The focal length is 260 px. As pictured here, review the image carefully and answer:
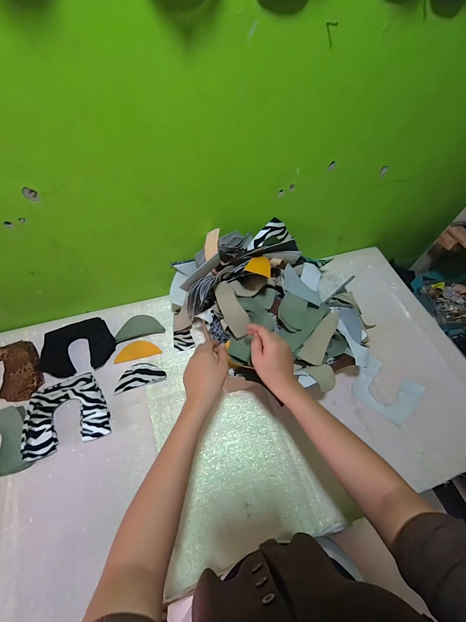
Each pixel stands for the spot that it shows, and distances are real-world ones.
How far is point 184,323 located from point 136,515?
15.67 inches

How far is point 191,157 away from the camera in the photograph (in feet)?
1.479

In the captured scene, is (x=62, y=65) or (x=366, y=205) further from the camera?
(x=366, y=205)

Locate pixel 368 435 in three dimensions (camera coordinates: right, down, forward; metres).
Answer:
(0.293, 0.269, 0.562)

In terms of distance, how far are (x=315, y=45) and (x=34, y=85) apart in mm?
384

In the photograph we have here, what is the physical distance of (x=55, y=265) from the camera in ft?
1.788

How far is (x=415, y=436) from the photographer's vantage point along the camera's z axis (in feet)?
1.822

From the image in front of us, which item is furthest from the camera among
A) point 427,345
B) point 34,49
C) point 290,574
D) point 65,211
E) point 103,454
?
point 427,345

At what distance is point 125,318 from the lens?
0.687 meters

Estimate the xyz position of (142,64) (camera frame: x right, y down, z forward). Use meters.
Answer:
(-0.118, -0.318, 0.335)

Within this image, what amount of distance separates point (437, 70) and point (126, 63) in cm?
52.3

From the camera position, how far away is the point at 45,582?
434 millimetres

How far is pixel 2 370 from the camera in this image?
1.933 ft

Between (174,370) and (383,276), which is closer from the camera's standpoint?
(174,370)

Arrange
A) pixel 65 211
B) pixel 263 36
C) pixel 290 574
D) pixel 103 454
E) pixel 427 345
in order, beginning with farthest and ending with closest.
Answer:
pixel 427 345
pixel 103 454
pixel 65 211
pixel 263 36
pixel 290 574

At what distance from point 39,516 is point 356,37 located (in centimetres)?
95.3

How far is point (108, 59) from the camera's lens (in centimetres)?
32.4

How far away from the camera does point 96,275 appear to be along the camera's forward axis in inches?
23.52

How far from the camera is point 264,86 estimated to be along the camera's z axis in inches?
15.77

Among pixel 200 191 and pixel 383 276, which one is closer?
pixel 200 191

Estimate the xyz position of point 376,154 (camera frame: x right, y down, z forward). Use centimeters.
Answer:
(31.2, -34.0, 56.5)

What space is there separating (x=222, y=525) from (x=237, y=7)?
774 mm

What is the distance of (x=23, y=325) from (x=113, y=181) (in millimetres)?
465
